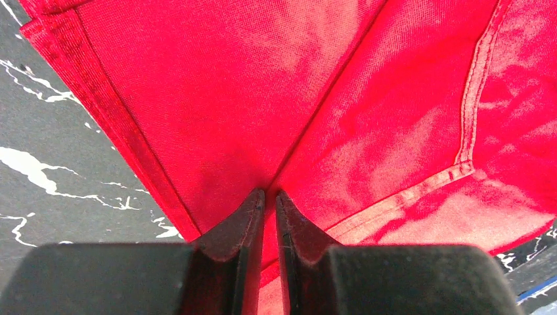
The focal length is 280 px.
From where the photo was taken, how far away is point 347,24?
0.363 feet

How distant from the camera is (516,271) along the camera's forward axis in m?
0.265

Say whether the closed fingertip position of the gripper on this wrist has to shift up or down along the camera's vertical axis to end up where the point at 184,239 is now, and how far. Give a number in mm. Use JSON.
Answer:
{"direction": "down", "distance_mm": 27}

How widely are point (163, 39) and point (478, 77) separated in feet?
0.467

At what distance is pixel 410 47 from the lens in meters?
0.119

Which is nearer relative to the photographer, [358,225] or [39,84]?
[39,84]

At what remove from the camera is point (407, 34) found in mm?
115

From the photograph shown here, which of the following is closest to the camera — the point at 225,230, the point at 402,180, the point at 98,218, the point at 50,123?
the point at 225,230

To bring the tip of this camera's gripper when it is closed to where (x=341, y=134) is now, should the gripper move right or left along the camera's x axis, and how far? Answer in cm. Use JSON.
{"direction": "right", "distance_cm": 3.5}

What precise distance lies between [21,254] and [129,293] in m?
0.163

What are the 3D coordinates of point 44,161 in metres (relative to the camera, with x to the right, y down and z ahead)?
(-0.097, 0.001, 0.118)

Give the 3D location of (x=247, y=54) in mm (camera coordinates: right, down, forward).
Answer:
(-10, -41, 109)

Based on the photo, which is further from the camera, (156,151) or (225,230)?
(156,151)

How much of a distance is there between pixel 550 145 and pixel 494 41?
0.089 metres

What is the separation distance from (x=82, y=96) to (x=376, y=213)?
0.160 metres

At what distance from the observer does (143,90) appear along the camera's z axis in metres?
0.108

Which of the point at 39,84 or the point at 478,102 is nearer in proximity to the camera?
the point at 39,84

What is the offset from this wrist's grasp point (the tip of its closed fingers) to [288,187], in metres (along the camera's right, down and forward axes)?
(0.010, -0.004, -0.003)

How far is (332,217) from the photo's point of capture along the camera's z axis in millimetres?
167

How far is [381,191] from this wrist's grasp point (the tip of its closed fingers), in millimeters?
67

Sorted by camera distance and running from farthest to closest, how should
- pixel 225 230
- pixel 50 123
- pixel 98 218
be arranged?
1. pixel 98 218
2. pixel 50 123
3. pixel 225 230

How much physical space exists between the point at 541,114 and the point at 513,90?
1.12 inches

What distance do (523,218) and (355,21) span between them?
0.605 ft

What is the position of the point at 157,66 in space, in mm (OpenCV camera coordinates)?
(-43, -35, 105)

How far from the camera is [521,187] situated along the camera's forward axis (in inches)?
7.07

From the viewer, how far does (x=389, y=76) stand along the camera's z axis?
125 mm

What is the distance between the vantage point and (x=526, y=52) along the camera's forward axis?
13.3cm
